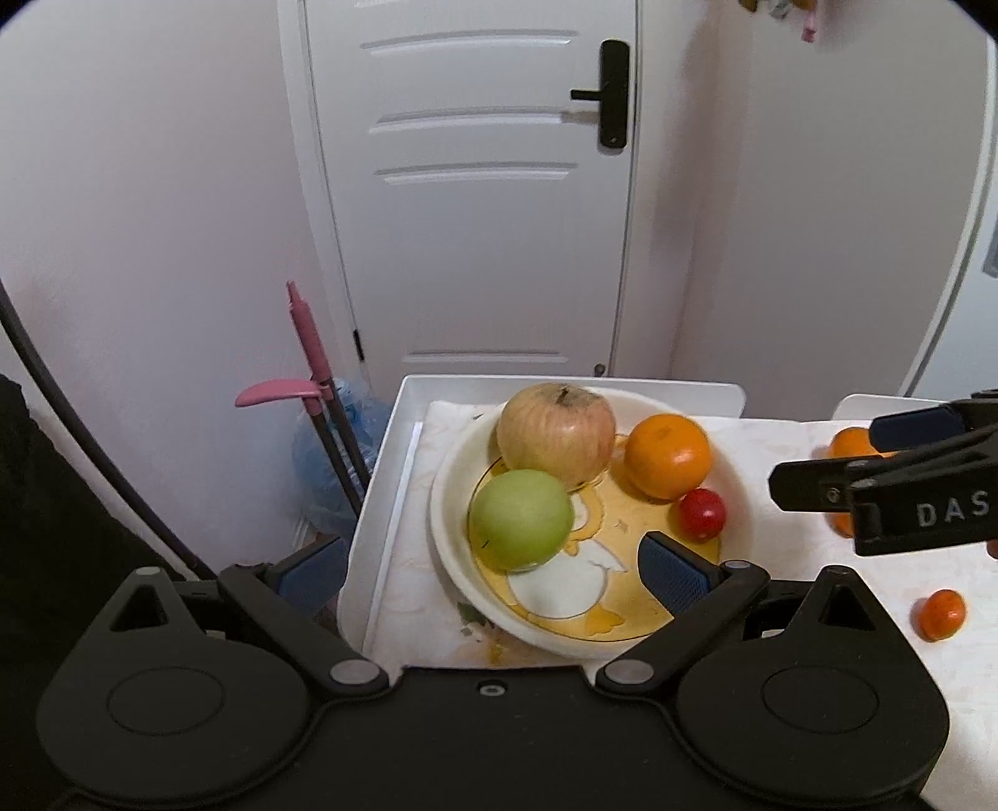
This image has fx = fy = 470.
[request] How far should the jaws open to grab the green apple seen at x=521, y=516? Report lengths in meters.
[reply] approximately 0.055 m
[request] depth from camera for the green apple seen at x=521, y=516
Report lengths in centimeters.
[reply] approximately 23.3 cm
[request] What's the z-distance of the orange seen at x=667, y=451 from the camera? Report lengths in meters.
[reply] approximately 0.271 m
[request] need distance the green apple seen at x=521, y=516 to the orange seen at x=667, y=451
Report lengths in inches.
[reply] approximately 4.1 in
